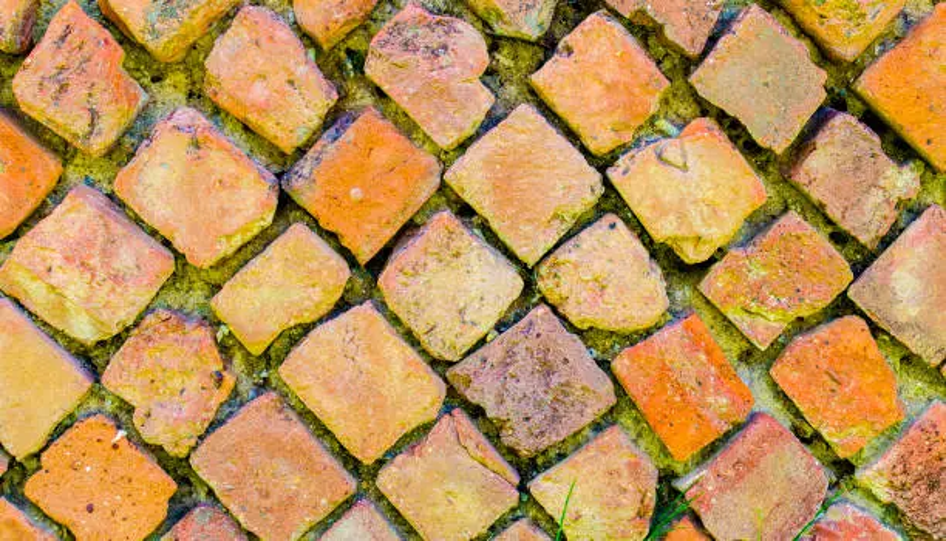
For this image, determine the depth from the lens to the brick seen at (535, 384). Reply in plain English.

I'd estimate 0.947 m.

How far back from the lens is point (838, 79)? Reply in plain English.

Estimated at 0.994 m.

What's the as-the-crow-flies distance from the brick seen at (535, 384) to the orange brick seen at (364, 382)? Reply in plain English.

That's roughly 0.101 m.

